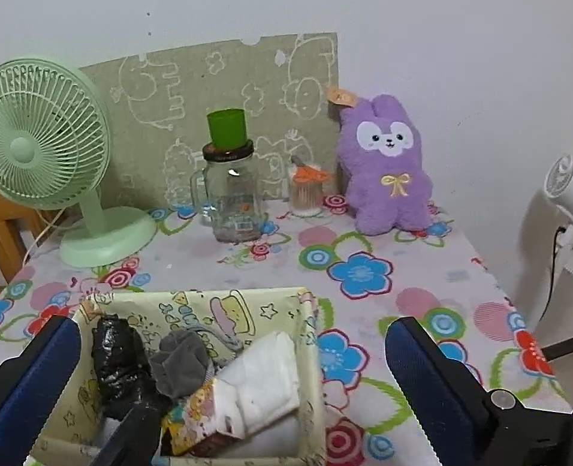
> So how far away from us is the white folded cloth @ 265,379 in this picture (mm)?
About 256 millimetres
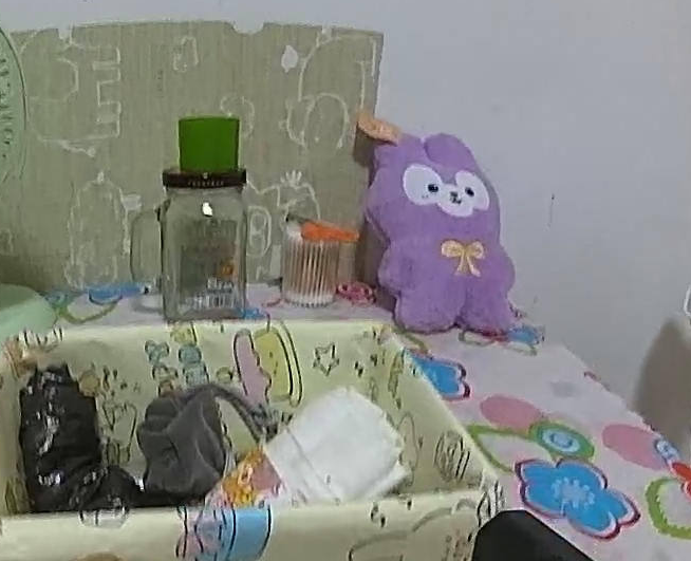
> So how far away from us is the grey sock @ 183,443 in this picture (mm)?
About 273 millimetres
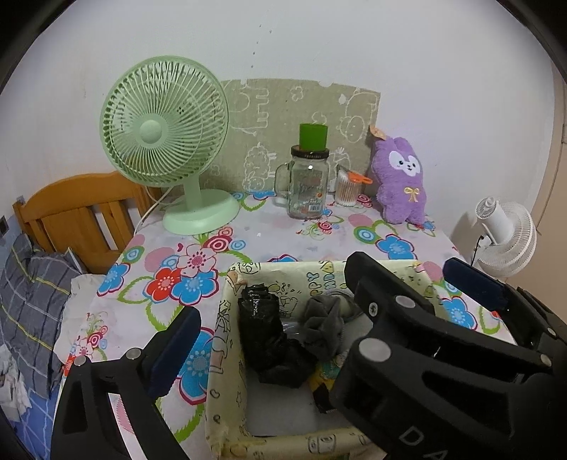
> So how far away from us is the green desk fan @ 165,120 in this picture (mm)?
About 222 millimetres
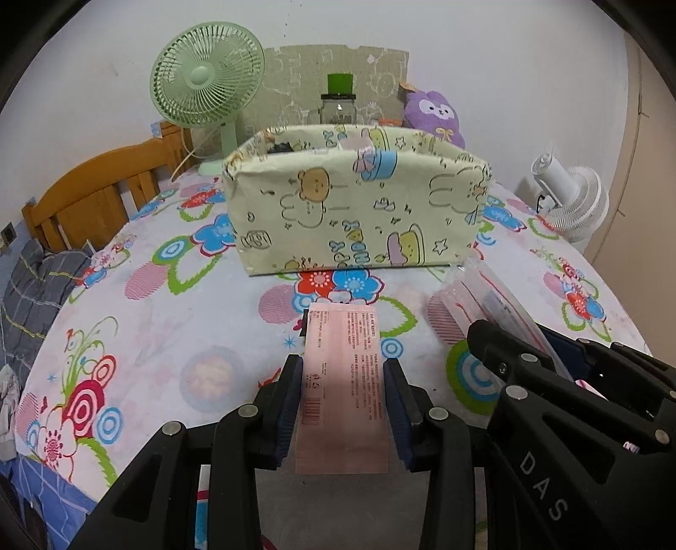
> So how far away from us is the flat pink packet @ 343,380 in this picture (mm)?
About 114 millimetres
